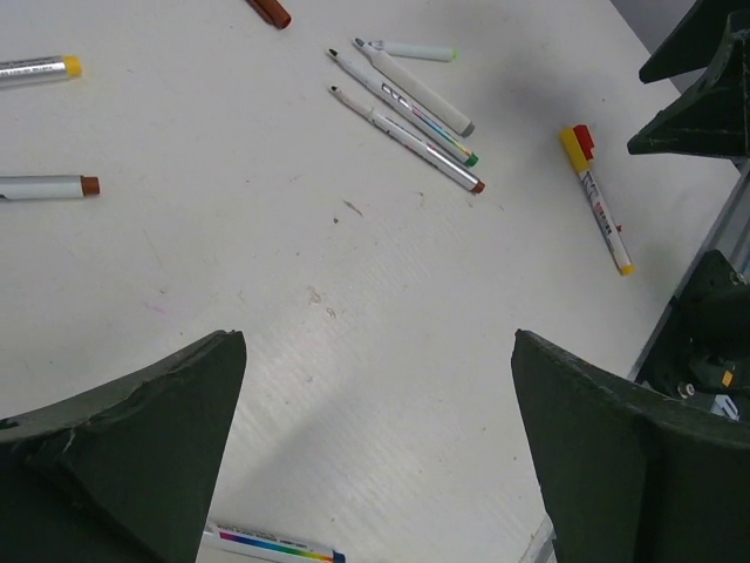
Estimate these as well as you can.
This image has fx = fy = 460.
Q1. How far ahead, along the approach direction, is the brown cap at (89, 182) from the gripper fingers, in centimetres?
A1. 10.1 cm

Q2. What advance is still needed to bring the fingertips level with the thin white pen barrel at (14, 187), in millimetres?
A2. 88 mm

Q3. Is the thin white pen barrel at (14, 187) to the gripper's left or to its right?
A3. left

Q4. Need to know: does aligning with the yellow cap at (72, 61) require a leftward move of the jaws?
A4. yes

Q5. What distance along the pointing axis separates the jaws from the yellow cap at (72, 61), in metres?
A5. 0.162 m

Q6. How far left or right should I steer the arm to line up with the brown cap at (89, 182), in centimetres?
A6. left: 14.4 cm

